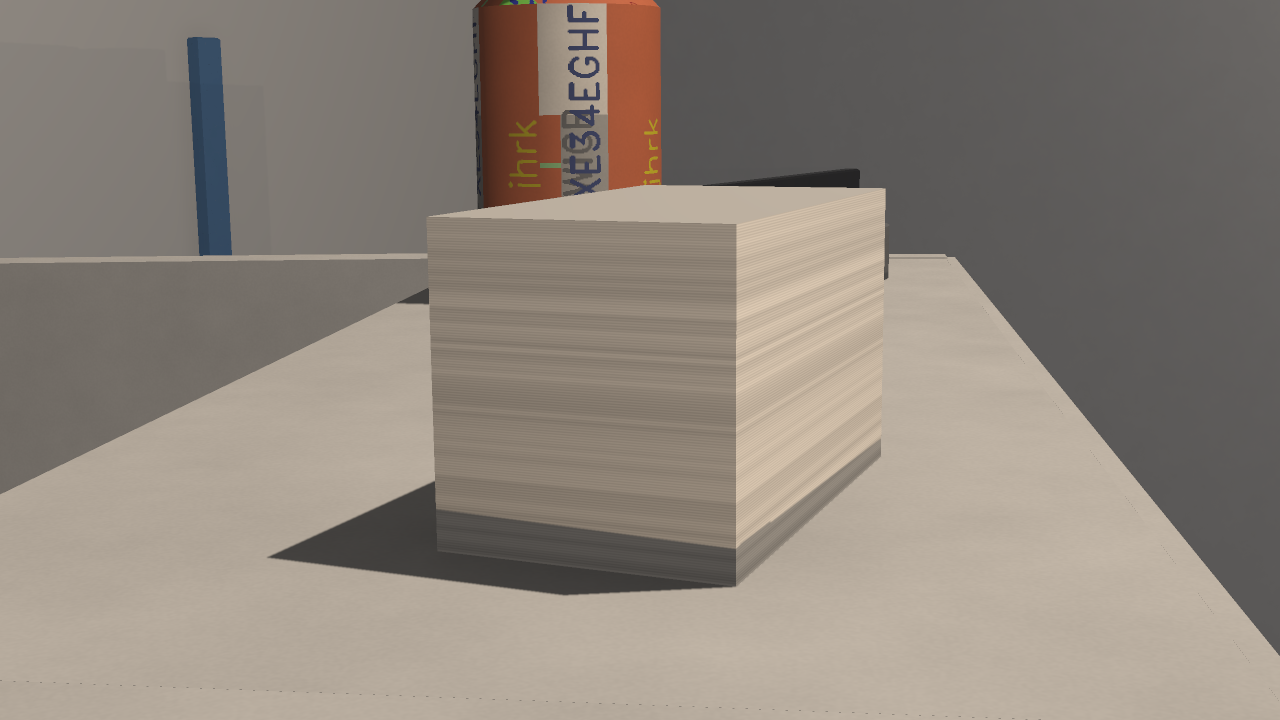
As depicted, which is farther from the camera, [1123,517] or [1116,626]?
[1123,517]

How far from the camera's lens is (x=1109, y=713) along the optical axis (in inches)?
6.43

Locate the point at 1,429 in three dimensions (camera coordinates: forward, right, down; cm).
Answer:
(65.8, -27.5, 3.0)

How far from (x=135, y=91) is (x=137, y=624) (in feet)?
9.140

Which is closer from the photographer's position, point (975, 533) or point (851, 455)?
point (975, 533)

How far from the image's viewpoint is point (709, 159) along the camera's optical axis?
375.7 cm

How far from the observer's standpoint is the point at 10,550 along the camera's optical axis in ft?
0.744

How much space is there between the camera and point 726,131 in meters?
3.720

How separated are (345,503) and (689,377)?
7.5 centimetres

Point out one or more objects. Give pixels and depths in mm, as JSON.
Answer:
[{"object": "block", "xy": [653, 373], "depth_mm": 206}]

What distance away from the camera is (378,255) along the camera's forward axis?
65.4 centimetres

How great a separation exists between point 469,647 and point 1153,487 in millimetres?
3306

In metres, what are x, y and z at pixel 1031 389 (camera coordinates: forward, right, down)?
(0.343, 0.088, 0.007)

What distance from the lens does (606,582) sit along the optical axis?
0.686ft

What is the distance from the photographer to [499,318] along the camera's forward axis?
0.702 feet

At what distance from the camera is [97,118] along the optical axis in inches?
107.41

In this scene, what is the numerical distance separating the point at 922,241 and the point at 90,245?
5.883ft

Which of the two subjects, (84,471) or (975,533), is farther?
(84,471)
